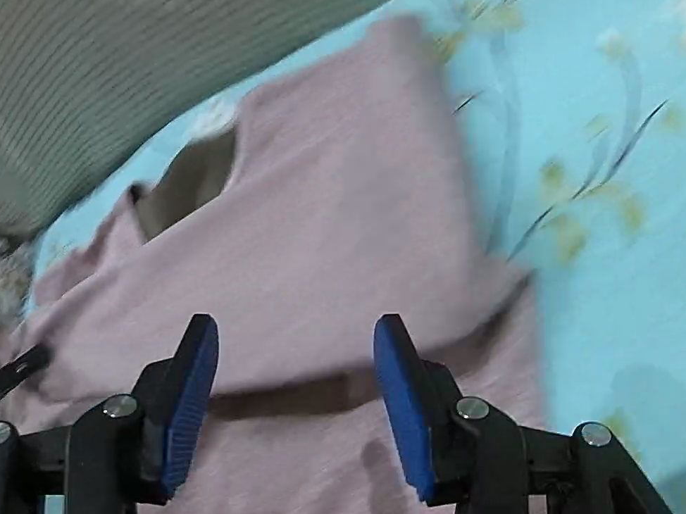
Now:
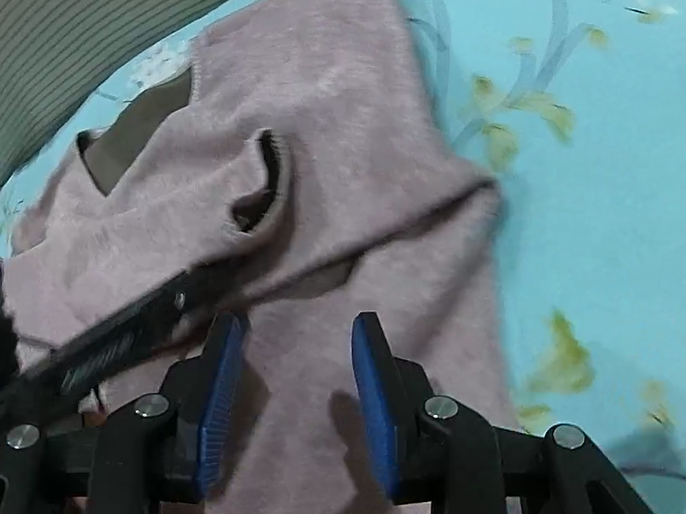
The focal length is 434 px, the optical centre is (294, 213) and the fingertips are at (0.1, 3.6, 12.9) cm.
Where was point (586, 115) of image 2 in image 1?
[659, 206]
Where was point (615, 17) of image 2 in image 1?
out of view
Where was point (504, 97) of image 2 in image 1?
[576, 185]
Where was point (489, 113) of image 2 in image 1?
[560, 204]
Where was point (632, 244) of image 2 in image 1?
out of view
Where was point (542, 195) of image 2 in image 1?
[608, 292]
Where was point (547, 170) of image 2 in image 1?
[618, 267]
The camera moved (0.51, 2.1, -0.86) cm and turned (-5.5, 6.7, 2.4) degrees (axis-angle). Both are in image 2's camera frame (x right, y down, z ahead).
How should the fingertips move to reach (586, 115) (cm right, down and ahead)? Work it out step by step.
Match in image 1: (659, 206)
Lens distortion: too large to triangulate
Depth by eye ≈ 15.1 cm
Right of the camera ≈ 12.5 cm
Down from the camera ≈ -4.2 cm
Offset = (right, down, depth) − fingertips = (12.5, -4.2, 15.1) − (0.1, 3.6, 12.9) = (12.4, -7.8, 2.2) cm
Would the fingertips close on that exact spot? no
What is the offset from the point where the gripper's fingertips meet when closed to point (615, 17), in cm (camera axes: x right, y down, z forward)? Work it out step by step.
Match in image 1: out of view, so can't triangulate
Depth by eye ≈ 14.7 cm
Right of the camera ≈ 15.2 cm
Down from the camera ≈ -9.3 cm
Offset = (right, down, depth) − fingertips = (15.2, -9.3, 14.7) − (0.1, 3.6, 12.9) = (15.1, -12.9, 1.8) cm
Would the fingertips close on that exact spot? no
